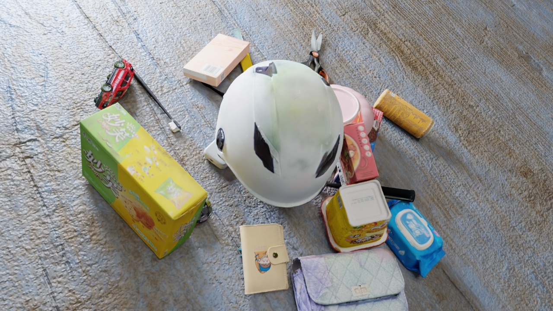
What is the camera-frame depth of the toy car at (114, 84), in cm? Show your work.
Opposite edges: (127, 61), (100, 109)
Actual size across the view: about 10.7 cm
Apparent size = sqrt((127 - 100)^2 + (109 - 61)^2) = 55 px
Focal length: about 400 px
Depth = focal length * actual size / apparent size = 400 * 10.7 / 55 = 77.8 cm
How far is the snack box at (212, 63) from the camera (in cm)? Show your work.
Opposite edges: (184, 74), (249, 42)
Actual size across the view: about 16.4 cm
Apparent size = sqrt((249 - 184)^2 + (74 - 42)^2) = 72 px
Depth = focal length * actual size / apparent size = 400 * 16.4 / 72 = 91.1 cm
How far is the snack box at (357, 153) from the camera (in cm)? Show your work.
Opposite edges: (358, 122), (358, 182)
Actual size across the view: about 11.5 cm
Apparent size = 182 - 122 = 60 px
Depth = focal length * actual size / apparent size = 400 * 11.5 / 60 = 76.7 cm
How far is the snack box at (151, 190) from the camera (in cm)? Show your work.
Opposite edges: (80, 121), (189, 237)
Actual size across the view: about 25.2 cm
Apparent size = sqrt((189 - 80)^2 + (237 - 121)^2) = 159 px
Depth = focal length * actual size / apparent size = 400 * 25.2 / 159 = 63.4 cm
